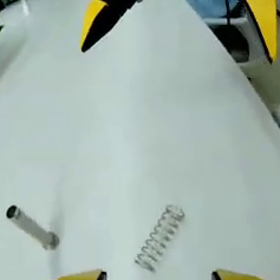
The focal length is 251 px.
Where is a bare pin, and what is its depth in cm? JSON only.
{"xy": [33, 227], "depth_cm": 16.9}
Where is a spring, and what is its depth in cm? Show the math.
Location: (161, 236)
Endpoints: (142, 268), (178, 206)
Apparent size = sqrt((178 - 142)**2 + (268 - 206)**2) = 72 px
True size ~ 5.6 cm
Depth = focal length * true size / apparent size = 251 * 5.6 / 72 = 19.5 cm
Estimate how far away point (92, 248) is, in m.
0.190
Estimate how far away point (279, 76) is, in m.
1.568
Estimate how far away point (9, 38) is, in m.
0.624
